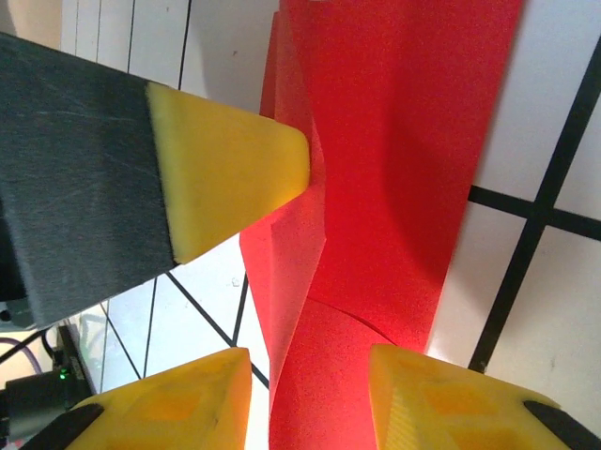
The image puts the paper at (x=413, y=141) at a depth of 10.2 cm.
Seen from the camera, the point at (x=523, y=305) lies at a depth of 8.3 cm.
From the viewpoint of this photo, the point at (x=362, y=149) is 11.5 cm away.
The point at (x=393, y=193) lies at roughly 10.7 cm from the camera.
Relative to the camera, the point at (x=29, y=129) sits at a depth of 6.2 cm.
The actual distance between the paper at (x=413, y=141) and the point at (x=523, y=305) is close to 5.0 cm.
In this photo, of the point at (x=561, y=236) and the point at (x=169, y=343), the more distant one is the point at (x=169, y=343).
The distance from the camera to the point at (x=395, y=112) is 10.6 cm.
